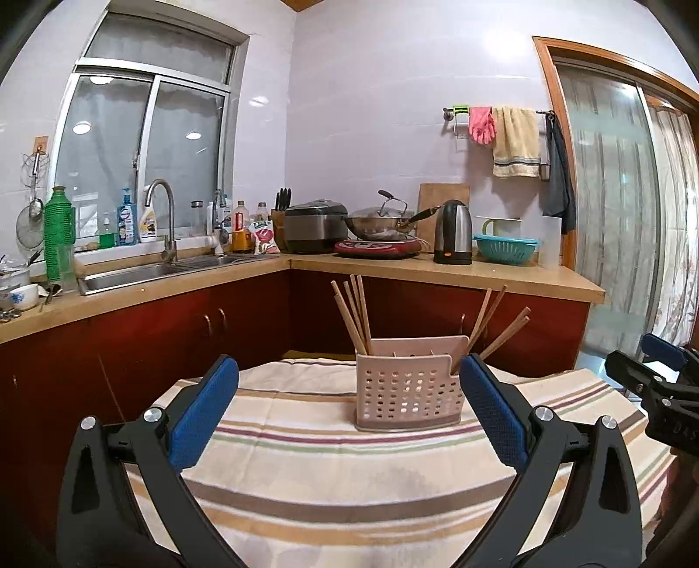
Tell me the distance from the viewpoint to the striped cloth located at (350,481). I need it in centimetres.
Measured from the camera, the striped cloth located at (350,481) is 29.1 cm away.
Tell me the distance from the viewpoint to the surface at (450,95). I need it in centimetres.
Measured from the camera, the surface at (450,95) is 111.8 cm away.
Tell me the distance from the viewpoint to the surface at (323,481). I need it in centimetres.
Measured from the camera, the surface at (323,481) is 29.0 cm away.
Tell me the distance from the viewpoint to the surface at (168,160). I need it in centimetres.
Measured from the camera, the surface at (168,160) is 117.7 cm away.
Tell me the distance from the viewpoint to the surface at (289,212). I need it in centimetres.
Measured from the camera, the surface at (289,212) is 119.1 cm away.
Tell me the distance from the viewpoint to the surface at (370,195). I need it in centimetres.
Measured from the camera, the surface at (370,195) is 147.1 cm away.
